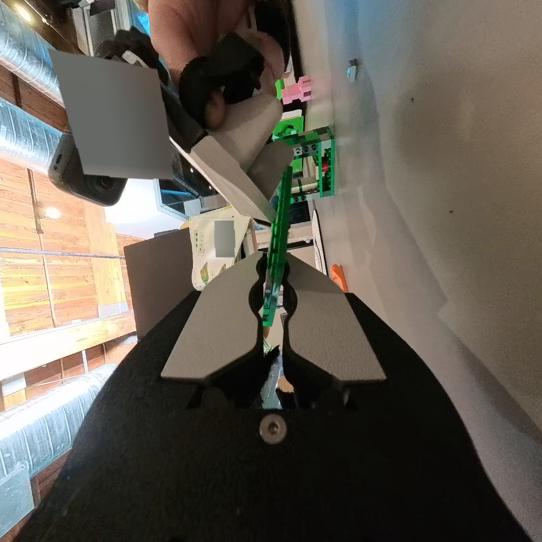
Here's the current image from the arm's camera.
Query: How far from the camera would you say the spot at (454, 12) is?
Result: 0.063 m
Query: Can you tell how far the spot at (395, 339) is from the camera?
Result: 0.075 m
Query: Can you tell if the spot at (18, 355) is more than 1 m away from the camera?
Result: yes
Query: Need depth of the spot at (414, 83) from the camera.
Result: 0.085 m
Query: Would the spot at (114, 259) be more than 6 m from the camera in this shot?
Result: no
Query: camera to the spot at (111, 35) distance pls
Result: 2.906 m
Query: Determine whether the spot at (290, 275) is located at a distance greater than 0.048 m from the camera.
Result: yes
